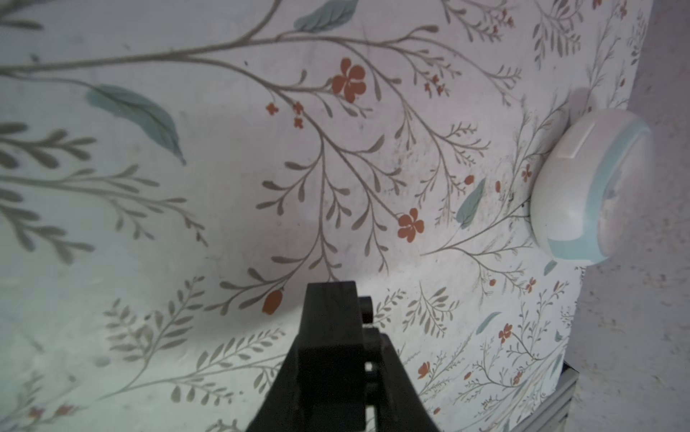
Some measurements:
Q1. what depth is the small black brick at (329, 310) at
A1. around 8.9 cm

Q2. Camera distance of the spot at (181, 239)?
A2. around 8.8 cm

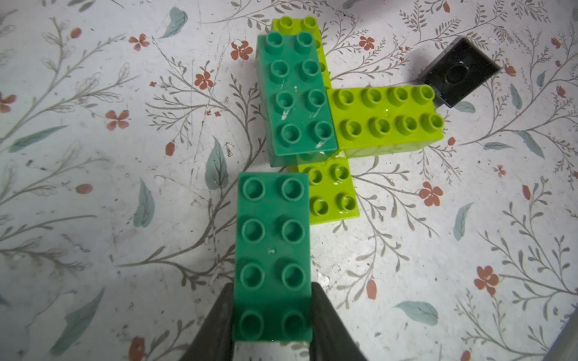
Q3. what depth is the spot at (410, 296) at
A3. around 12.4 cm

Q4. Camera distance of the dark green brick at (295, 97)?
A4. around 10.4 cm

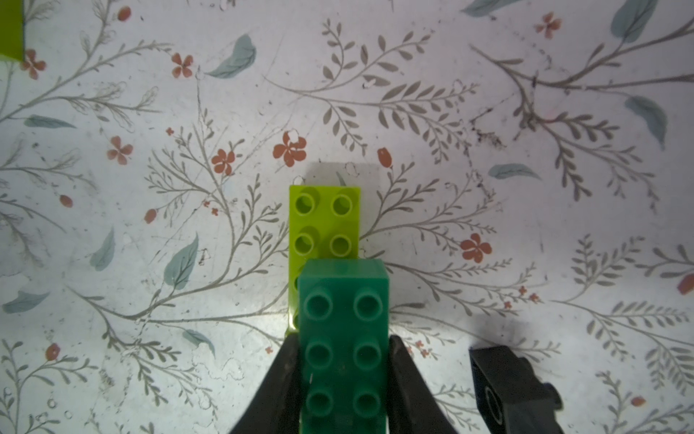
Q5. what depth is the dark green lego brick at (343, 349) at
A5. around 8.2 cm

Q6. Camera distance of the spot at (312, 373)?
A6. around 8.2 cm

